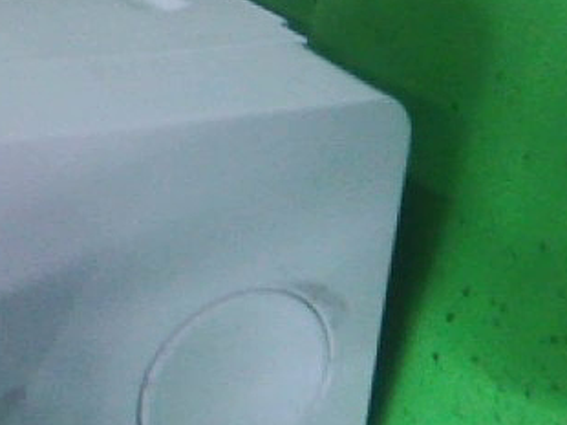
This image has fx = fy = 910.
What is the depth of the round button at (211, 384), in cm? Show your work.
Actual size ≈ 3.2 cm
Edges: (140, 412), (327, 339)
Apparent size = √((327 − 140)² + (412 − 339)²) = 201 px
Depth = focal length × actual size ÷ apparent size = 910 × 3.2 ÷ 201 = 14.5 cm
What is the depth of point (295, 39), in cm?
16.5
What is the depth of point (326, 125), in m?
0.130
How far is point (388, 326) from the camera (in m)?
0.170
